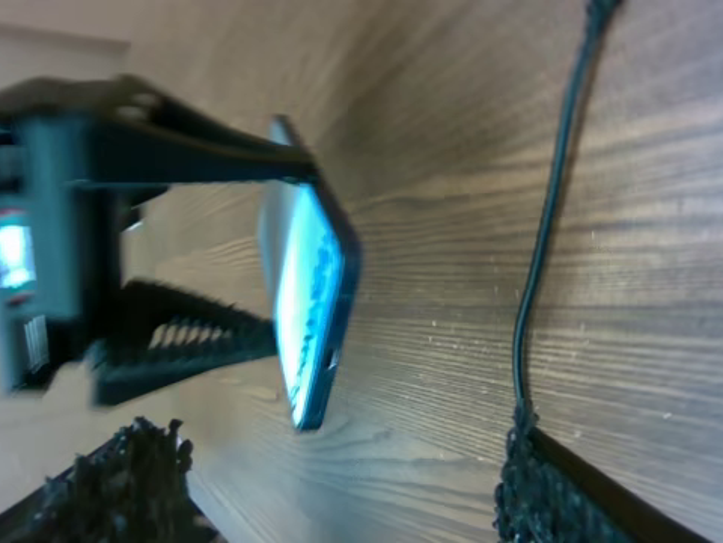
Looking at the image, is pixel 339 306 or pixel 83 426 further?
pixel 83 426

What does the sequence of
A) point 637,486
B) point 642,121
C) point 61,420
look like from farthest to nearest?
point 61,420, point 637,486, point 642,121

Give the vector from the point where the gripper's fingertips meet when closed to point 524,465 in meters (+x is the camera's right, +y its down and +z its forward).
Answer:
(0.033, 0.000, -0.007)

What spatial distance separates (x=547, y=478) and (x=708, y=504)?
15.9 cm

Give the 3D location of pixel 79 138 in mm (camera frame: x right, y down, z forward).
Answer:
(-77, -37, 130)

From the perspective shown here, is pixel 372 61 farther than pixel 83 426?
No

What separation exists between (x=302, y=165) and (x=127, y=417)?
81.8 cm

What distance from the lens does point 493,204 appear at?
250 mm

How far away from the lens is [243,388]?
1.892ft

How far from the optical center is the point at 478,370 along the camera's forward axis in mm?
273

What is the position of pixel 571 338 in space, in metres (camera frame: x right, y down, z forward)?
(0.095, 0.030, 0.225)

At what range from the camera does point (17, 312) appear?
152mm

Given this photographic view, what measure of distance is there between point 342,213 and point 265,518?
0.529 meters

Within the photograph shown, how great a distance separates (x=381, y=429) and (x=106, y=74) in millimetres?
827

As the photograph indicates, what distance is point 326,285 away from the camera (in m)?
0.142

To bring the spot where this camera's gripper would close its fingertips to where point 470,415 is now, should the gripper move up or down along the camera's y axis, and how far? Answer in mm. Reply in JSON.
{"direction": "down", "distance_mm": 48}

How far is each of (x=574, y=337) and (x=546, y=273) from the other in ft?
0.102

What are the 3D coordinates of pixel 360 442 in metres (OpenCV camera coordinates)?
(-0.001, 0.133, 0.381)

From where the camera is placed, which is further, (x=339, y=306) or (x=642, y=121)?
(x=642, y=121)

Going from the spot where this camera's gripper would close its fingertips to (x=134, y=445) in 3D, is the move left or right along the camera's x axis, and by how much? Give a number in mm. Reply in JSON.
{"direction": "left", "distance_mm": 33}

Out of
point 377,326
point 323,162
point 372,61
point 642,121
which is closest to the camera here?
point 642,121

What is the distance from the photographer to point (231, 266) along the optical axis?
21.98 inches

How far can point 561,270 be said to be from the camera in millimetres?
225

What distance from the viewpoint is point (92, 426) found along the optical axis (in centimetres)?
80.1

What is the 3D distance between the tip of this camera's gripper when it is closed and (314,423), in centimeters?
7.3

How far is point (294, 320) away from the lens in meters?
0.173

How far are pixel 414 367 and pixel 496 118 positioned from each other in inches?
6.25
